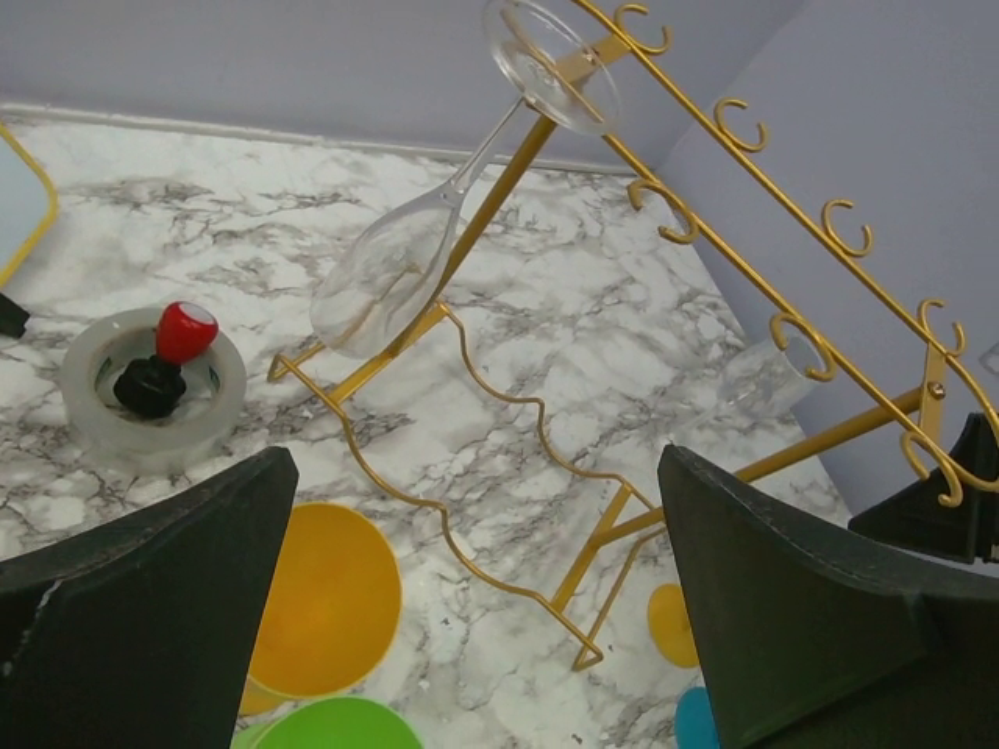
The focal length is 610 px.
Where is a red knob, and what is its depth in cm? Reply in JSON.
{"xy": [189, 328], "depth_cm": 39.8}
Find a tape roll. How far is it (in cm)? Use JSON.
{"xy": [122, 443], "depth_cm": 38.0}
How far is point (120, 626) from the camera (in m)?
0.081
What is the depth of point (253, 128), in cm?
61.5
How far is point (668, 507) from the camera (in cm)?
14.2
